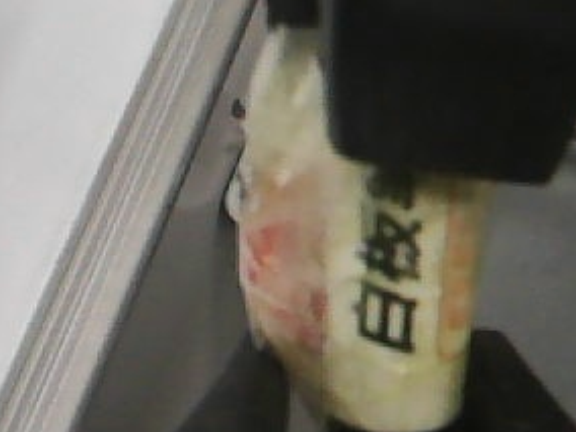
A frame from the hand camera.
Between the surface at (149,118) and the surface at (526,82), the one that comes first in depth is the surface at (526,82).
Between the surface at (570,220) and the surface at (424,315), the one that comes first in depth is the surface at (424,315).
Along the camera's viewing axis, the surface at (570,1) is 86 mm out.
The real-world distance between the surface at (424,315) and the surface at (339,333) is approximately 9 mm.
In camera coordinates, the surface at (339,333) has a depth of 98 mm.
